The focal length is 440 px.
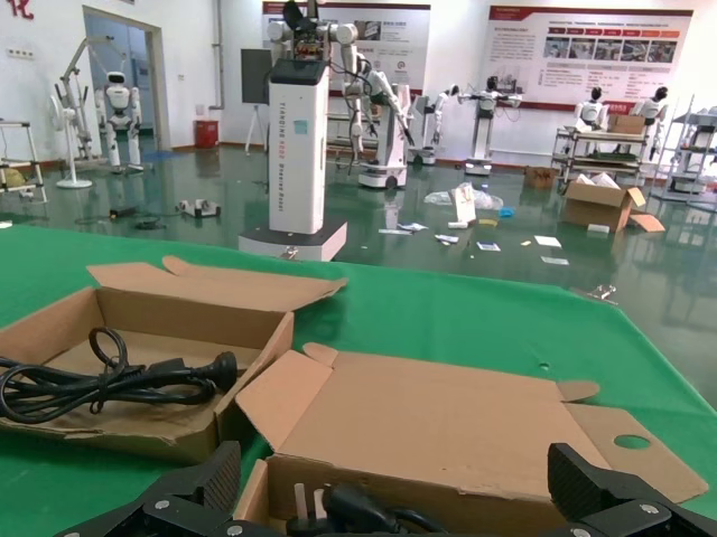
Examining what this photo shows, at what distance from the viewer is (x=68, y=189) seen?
4.747 meters

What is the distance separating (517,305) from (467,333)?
0.138 metres

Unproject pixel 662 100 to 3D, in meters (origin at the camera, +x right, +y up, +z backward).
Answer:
(4.044, 2.297, -5.814)

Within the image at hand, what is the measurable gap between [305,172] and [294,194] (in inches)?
5.75

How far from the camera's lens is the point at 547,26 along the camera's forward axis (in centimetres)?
613.3

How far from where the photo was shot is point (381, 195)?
5.289 meters

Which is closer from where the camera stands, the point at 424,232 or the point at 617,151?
the point at 424,232

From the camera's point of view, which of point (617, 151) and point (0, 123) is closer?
point (0, 123)

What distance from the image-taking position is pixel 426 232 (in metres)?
3.927

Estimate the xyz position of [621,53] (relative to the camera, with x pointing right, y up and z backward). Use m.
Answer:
(3.608, 3.028, -6.014)

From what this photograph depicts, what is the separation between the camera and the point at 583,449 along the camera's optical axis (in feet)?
1.090

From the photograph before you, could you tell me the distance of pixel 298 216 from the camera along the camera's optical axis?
267.8cm

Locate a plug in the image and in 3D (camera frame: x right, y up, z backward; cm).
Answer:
(348, 509), at (-0.7, -13.8, -25.3)

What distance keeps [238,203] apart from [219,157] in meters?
2.475

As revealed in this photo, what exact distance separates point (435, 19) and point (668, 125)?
358.6cm

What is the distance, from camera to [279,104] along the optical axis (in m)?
2.474

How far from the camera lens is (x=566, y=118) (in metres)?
6.409
